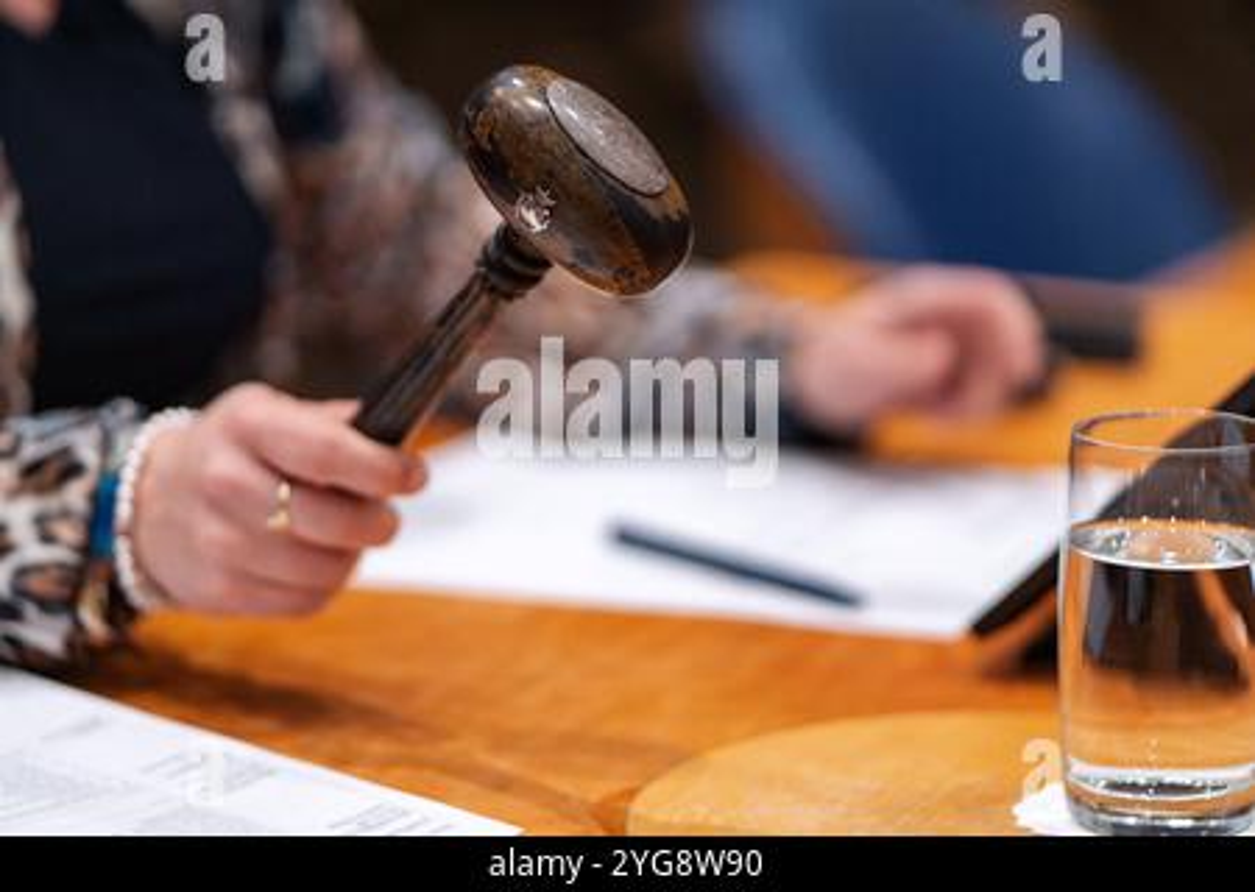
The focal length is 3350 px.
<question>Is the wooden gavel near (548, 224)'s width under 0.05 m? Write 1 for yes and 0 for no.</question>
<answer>0</answer>
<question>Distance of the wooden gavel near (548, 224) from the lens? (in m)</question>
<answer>1.08 m.</answer>
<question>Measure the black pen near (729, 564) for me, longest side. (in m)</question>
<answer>0.11 m.</answer>
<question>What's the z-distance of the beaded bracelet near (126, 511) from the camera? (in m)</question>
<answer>1.28 m.</answer>
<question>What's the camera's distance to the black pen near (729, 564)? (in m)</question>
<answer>1.42 m.</answer>
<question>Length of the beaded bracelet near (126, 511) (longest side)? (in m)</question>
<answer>0.07 m.</answer>
